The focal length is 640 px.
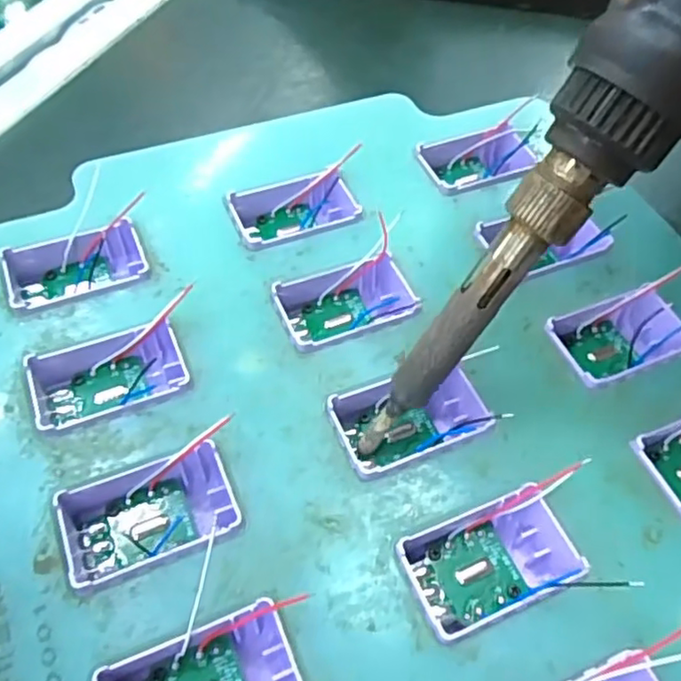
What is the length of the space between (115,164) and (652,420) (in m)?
0.144

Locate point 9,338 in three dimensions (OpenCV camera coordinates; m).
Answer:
(-0.071, 0.000, 0.135)

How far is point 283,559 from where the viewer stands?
11.5cm

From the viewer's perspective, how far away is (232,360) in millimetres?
138

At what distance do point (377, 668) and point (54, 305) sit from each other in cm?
10.1

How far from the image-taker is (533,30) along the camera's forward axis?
27.5cm

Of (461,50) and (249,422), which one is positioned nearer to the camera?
(249,422)

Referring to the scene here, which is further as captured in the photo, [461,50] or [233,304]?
[461,50]

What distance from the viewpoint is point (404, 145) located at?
0.184 m

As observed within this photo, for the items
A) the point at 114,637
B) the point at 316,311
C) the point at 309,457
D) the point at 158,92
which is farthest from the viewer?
the point at 158,92

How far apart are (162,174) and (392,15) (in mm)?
163

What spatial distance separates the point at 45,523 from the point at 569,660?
0.313ft

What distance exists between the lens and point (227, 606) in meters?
0.109

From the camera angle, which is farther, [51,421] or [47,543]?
[51,421]

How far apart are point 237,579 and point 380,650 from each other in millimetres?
27

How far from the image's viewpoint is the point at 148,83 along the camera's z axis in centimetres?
24.3

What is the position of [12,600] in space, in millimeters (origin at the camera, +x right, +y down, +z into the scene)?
(-56, 44, 107)

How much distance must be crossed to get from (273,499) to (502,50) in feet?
0.736

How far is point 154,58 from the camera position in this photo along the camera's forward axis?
24.8 cm

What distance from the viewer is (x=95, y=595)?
0.109 meters

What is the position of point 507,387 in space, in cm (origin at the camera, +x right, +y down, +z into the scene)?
(3.6, 1.0, 14.0)

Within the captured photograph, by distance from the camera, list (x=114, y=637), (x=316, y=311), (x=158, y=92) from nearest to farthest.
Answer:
(x=114, y=637), (x=316, y=311), (x=158, y=92)

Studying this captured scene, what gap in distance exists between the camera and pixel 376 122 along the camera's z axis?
0.188 metres
